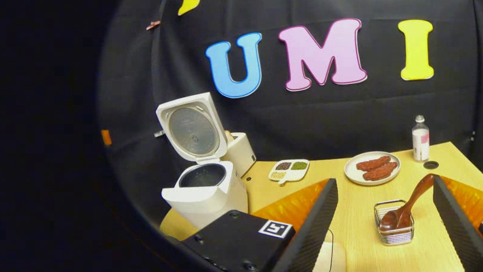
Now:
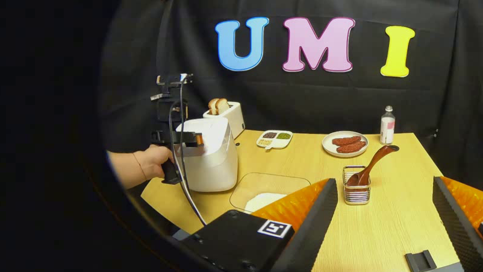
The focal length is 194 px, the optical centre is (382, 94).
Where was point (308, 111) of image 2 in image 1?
[324, 133]
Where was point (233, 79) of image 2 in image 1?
[234, 107]
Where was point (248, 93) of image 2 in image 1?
[255, 121]
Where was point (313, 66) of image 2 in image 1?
[321, 81]
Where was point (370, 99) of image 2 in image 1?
[395, 109]
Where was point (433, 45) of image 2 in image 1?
[455, 36]
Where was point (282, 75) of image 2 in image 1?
[288, 95]
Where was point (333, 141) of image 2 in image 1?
[358, 166]
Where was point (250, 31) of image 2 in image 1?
[243, 50]
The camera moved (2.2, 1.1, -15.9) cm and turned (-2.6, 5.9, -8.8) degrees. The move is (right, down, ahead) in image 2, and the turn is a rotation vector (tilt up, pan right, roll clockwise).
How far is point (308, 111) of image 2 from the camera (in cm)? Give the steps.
Match in image 1: (324, 133)
Lens distortion: too large to triangulate
Depth by eye ≈ 96.2 cm
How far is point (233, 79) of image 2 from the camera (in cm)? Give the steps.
Match in image 1: (234, 107)
Lens distortion: too large to triangulate
Depth by eye ≈ 80.2 cm
